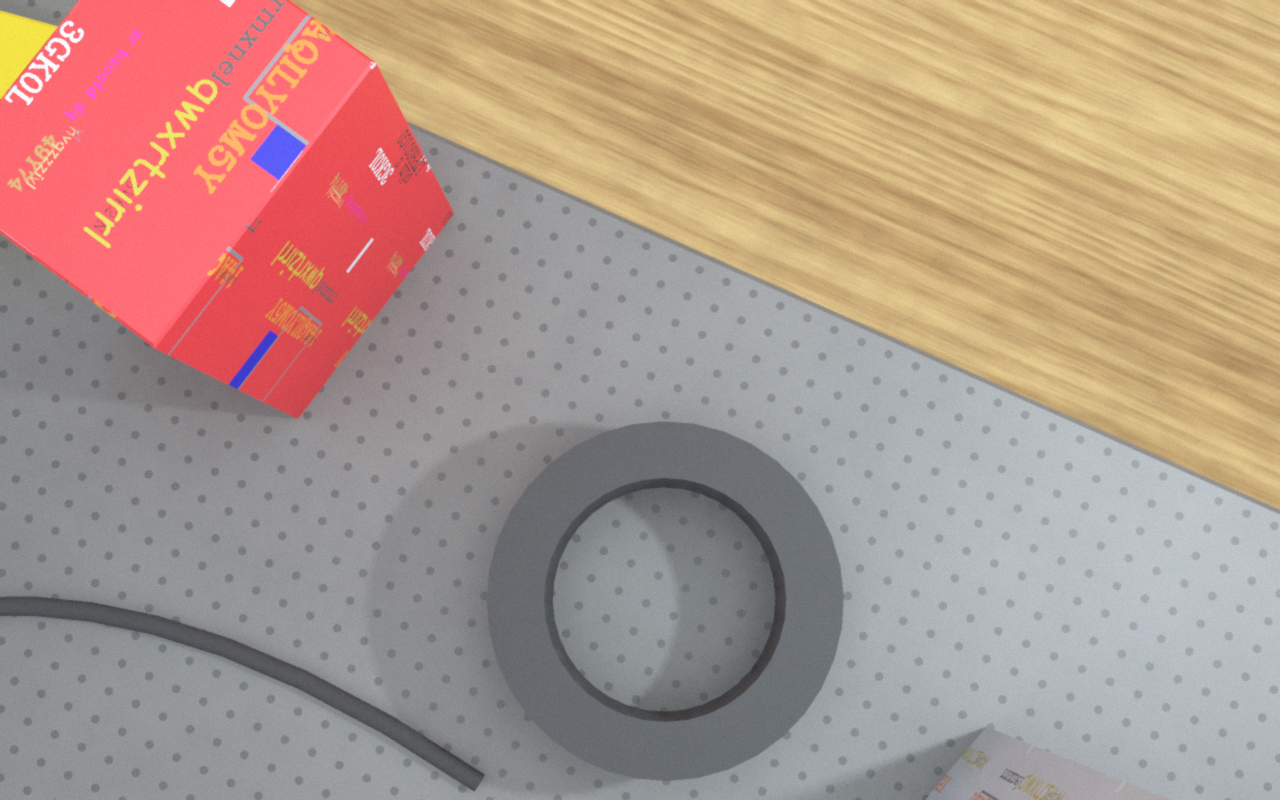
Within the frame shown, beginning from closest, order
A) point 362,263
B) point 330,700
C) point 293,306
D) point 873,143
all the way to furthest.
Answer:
1. point 293,306
2. point 362,263
3. point 330,700
4. point 873,143

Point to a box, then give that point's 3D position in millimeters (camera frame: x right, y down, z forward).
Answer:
(218, 184), at (-105, -54, 419)

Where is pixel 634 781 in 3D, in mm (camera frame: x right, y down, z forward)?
(-2, 129, 569)

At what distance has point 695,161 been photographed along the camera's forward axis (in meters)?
1.381

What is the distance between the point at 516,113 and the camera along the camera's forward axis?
4.548 feet

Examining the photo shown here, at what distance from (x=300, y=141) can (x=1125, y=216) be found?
3.510 feet

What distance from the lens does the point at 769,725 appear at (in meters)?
0.524

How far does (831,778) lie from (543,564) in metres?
0.128

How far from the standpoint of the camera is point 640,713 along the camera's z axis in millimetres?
548

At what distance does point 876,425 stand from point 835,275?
798mm

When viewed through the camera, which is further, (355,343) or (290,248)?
(355,343)

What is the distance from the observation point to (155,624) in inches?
22.43

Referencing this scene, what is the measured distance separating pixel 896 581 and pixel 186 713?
0.807ft

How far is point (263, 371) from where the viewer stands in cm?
51.0

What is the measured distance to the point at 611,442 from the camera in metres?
0.534

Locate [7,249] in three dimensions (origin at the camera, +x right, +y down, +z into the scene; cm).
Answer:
(-22.2, -5.3, 59.2)

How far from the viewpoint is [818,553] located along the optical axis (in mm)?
530

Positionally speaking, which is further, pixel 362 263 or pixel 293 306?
pixel 362 263
